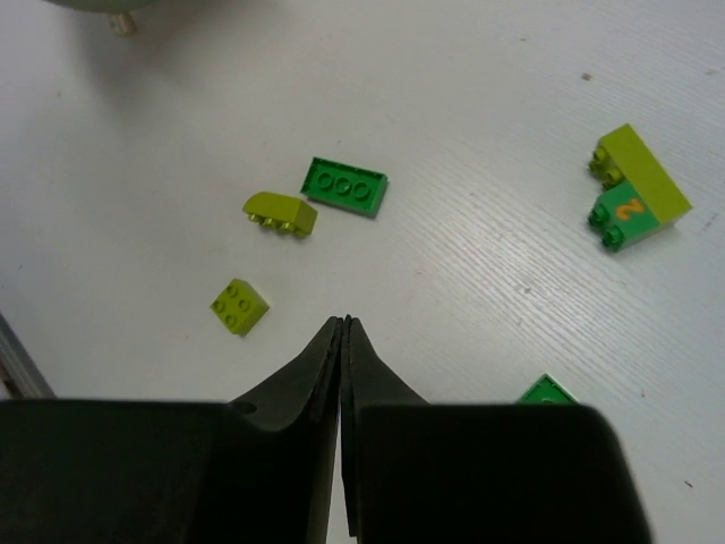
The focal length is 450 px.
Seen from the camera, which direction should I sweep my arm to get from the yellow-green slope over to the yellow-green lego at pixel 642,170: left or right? right
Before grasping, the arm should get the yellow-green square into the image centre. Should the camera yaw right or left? left
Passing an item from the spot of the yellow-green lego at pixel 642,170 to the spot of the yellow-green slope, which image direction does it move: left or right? left
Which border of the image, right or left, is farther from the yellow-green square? right
